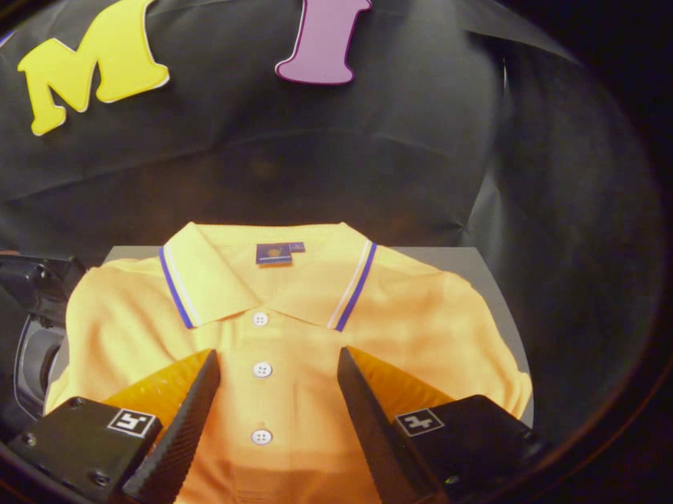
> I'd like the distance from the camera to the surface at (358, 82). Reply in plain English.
The depth of the surface at (358, 82) is 37.0 centimeters.
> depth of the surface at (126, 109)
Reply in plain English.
The surface at (126, 109) is at a depth of 28.4 centimeters.
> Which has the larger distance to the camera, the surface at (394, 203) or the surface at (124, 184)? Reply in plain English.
In terms of distance to the camera, between the surface at (394, 203) and the surface at (124, 184) the larger belongs to the surface at (394, 203).
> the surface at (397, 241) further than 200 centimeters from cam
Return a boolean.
false
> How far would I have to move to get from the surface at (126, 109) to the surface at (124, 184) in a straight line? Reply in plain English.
A string stretched from the surface at (126, 109) to the surface at (124, 184) would measure 20.9 centimeters.
